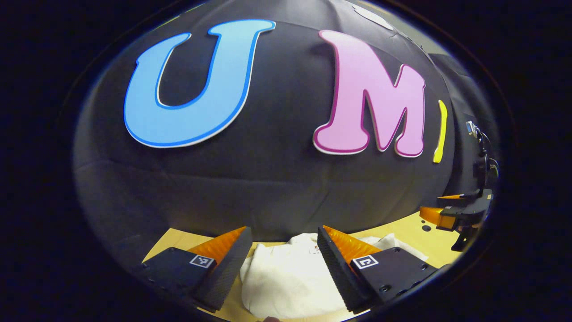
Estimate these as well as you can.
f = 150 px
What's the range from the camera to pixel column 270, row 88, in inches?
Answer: 7.6 in
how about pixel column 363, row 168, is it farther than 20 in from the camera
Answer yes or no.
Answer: no
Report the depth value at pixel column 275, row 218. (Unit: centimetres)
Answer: 31.0 cm
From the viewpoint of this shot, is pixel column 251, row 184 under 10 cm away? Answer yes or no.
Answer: no
